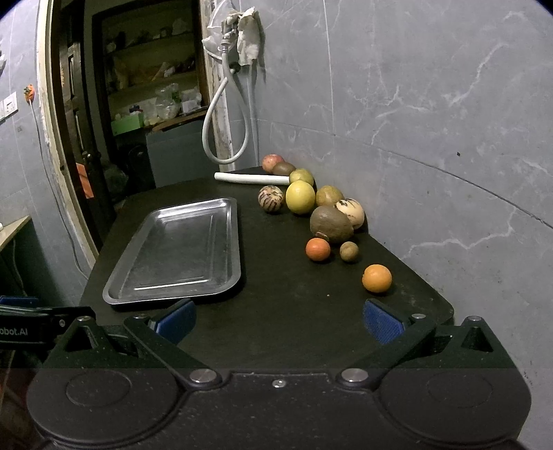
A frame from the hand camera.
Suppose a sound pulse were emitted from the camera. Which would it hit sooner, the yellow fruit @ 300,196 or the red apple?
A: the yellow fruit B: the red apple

A

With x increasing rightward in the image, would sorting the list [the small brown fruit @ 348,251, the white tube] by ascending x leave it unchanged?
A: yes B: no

B

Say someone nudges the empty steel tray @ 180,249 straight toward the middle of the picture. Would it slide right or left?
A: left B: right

B

